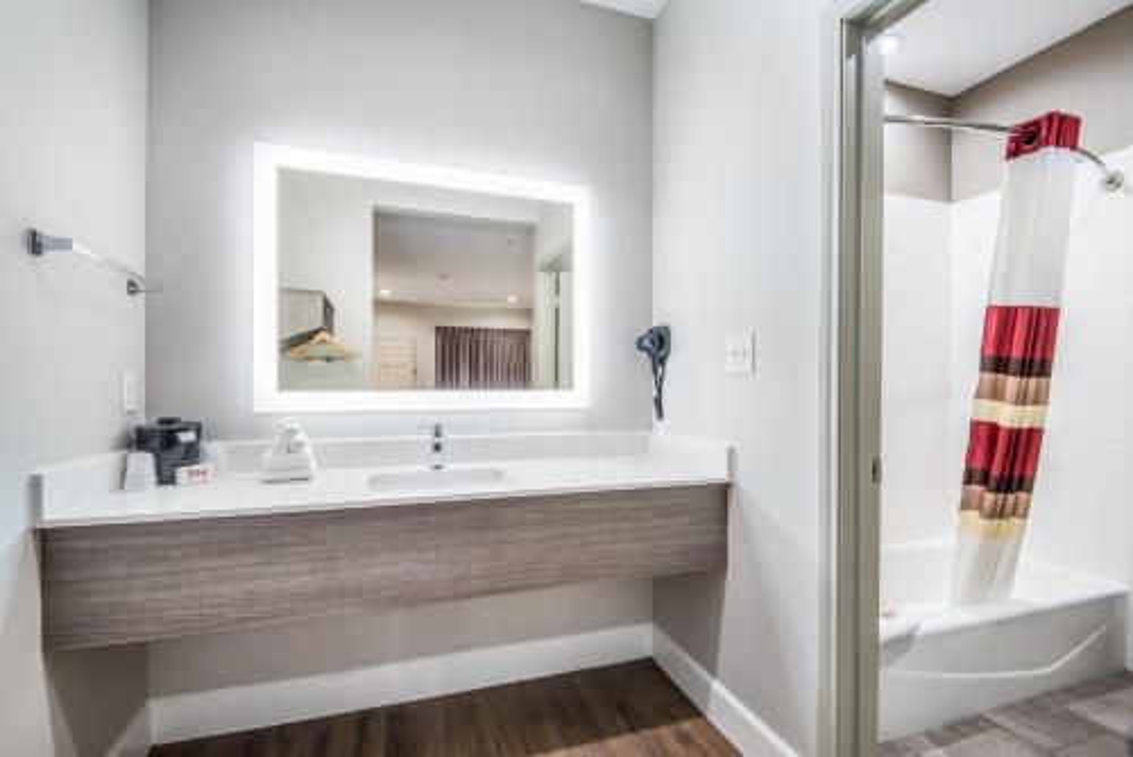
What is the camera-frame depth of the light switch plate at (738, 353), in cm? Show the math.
Opposite edges: (741, 332), (740, 374)
Actual size across the view ~ 12.9 cm
Size in the image = sqrt((741 - 740)**2 + (374 - 332)**2) = 42 px
Focal length ~ 490 px
Distance = focal length * actual size / size in the image = 490 * 12.9 / 42 = 150.5 cm
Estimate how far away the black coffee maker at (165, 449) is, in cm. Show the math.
Opposite edges: (132, 447), (202, 447)
Actual size across the view ~ 19.6 cm
Size in the image = 202 - 132 = 70 px
Distance = focal length * actual size / size in the image = 490 * 19.6 / 70 = 137.2 cm
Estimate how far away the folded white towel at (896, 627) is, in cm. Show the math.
Opposite edges: (878, 625), (920, 625)
Actual size across the view ~ 12.3 cm
Size in the image = 920 - 878 = 42 px
Distance = focal length * actual size / size in the image = 490 * 12.3 / 42 = 143.5 cm
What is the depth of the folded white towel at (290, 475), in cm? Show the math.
Opposite edges: (260, 477), (313, 474)
Actual size across the view ~ 15.6 cm
Size in the image = sqrt((313 - 260)**2 + (477 - 474)**2) = 53 px
Distance = focal length * actual size / size in the image = 490 * 15.6 / 53 = 144.2 cm
